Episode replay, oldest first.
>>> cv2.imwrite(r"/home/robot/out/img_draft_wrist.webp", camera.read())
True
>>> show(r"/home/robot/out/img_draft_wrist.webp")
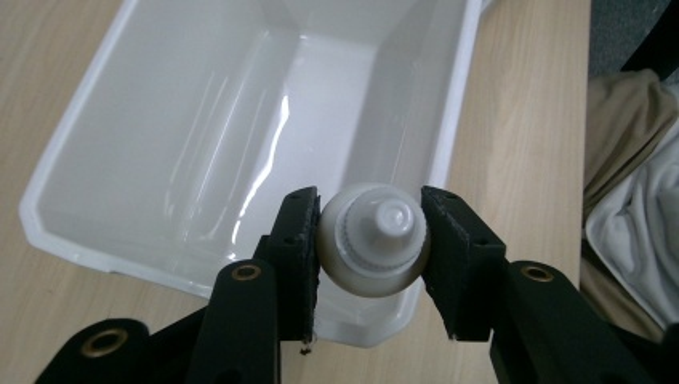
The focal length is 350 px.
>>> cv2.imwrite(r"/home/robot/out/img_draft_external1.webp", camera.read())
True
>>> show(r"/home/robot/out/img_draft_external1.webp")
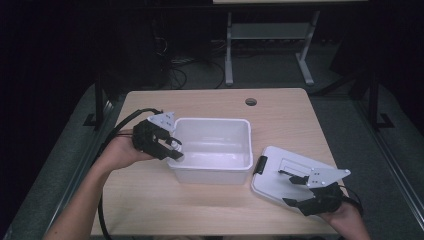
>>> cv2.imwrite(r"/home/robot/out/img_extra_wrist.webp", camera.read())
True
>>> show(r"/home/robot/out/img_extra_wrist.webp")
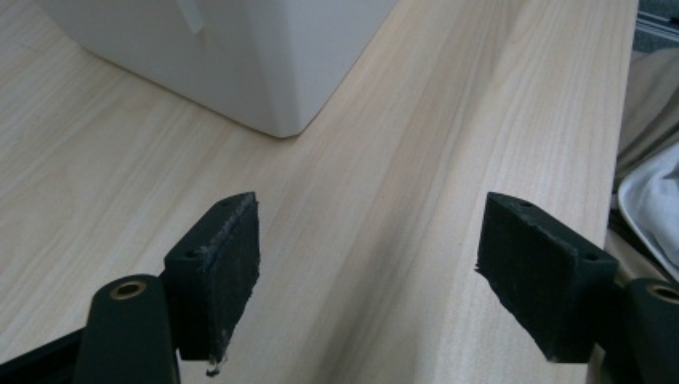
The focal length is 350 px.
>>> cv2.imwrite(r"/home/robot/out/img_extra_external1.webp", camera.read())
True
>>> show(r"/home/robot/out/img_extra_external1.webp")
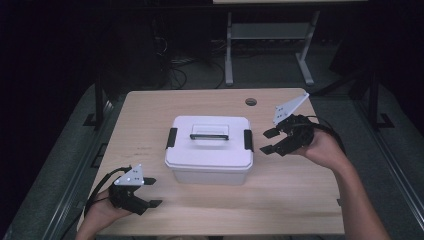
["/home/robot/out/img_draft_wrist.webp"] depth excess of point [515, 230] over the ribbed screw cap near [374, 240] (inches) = 7.7
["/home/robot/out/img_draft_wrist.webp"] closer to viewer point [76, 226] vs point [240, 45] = point [76, 226]
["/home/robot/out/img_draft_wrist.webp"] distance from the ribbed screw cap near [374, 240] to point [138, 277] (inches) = 4.9
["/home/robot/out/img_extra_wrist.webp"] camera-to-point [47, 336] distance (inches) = 5.7
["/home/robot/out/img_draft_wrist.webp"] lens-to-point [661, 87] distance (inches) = 14.8
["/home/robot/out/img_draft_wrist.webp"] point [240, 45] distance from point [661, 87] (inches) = 17.6
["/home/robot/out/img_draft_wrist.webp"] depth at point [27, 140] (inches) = 12.8
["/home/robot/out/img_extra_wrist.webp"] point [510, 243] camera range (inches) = 3.4
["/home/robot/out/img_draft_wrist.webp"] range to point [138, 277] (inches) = 6.0
